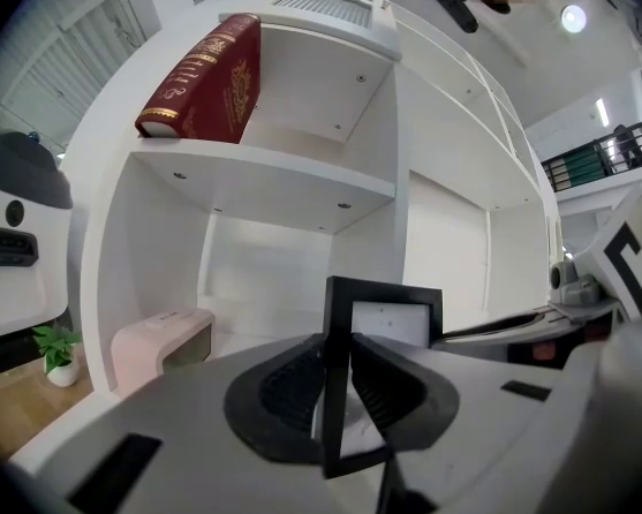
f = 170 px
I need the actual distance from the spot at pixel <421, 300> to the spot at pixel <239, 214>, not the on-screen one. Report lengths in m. The spot at pixel <239, 214> lies at a distance from the spot at pixel <421, 300> of about 0.305 metres.
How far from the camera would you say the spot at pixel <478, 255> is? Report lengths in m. The image puts the spot at pixel <478, 255> at a depth of 0.540 metres.
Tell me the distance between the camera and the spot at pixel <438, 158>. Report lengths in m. The depth at the spot at pixel <438, 158> is 0.368 metres.
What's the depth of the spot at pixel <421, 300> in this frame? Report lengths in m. Measured from the camera, the spot at pixel <421, 300> is 0.134 metres away.
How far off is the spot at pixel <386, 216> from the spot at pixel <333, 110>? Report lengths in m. The spot at pixel <333, 110> and the spot at pixel <386, 216> sit about 0.289 metres from each other.
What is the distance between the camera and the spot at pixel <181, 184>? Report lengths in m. Seen from the camera, the spot at pixel <181, 184> lies at a depth of 0.175 metres.
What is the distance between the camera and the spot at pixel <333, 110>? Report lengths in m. Looking through the camera, the spot at pixel <333, 110> is about 0.286 metres away.
